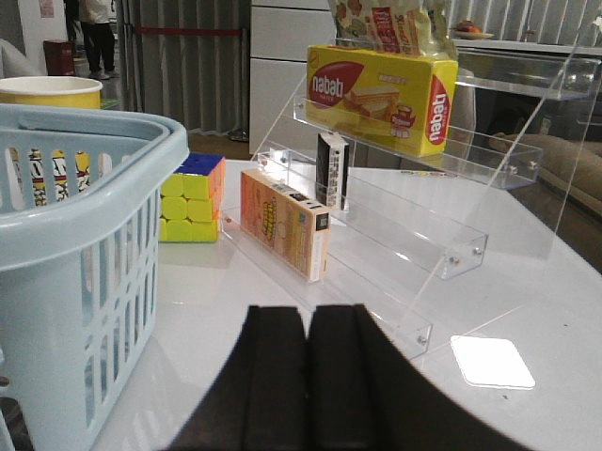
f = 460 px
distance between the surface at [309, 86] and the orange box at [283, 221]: 180 millimeters
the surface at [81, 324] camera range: 247 millimeters
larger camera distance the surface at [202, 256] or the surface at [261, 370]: the surface at [202, 256]
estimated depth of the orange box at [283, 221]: 512 millimeters
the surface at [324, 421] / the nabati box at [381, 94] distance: 439 millimeters
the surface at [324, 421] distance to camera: 77 millimeters
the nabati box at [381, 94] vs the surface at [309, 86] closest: the nabati box at [381, 94]
